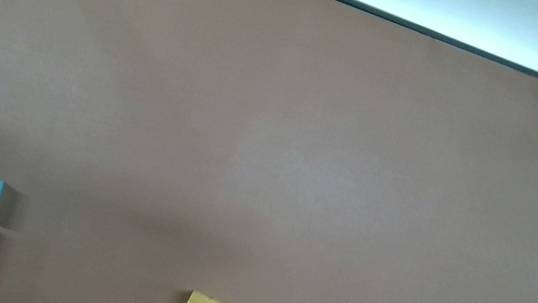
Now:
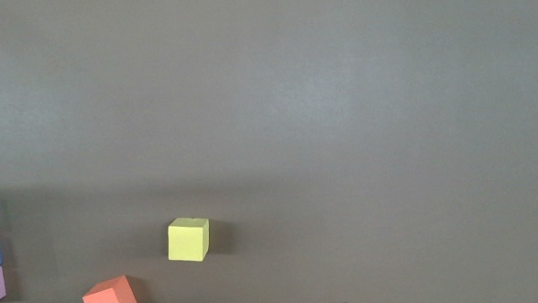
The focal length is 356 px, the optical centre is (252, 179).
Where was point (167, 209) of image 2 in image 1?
[186, 276]
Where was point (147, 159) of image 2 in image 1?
[190, 216]
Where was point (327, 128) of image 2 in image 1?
[387, 262]
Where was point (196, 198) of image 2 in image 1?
[223, 278]
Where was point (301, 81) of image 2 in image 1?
[379, 205]
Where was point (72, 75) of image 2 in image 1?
[154, 100]
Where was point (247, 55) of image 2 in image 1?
[338, 158]
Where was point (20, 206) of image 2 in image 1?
[30, 206]
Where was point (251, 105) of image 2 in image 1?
[321, 207]
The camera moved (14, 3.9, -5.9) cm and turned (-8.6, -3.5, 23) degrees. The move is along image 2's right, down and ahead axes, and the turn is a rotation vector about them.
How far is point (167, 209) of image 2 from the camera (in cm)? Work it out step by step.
Same point in image 1: (186, 276)
Lens distortion: small
Corrected for the turn = (186, 276) rotated by (8.6, 3.5, -23) degrees = (241, 234)
Parallax in x = 241 - 167 = 74 px
Pixels from centre = 241 - 252 = -11 px
Depth = (focal length * move right - pixels from centre * move ahead) / parallax = (356 * 14 - (-11) * (-5.9)) / 74 = (4984 - 64.9) / 74 = 4919.1 / 74 = 66.5 cm
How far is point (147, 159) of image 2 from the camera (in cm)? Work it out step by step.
Same point in image 1: (190, 216)
Lens distortion: small
Corrected for the turn = (190, 216) rotated by (8.6, 3.5, -23) degrees = (221, 180)
Parallax in x = 221 - 147 = 74 px
Pixels from centre = 221 - 252 = -31 px
Depth = (focal length * move right - pixels from centre * move ahead) / parallax = (356 * 14 - (-31) * (-5.9)) / 74 = (4984 - 182.9) / 74 = 4801.1 / 74 = 64.9 cm
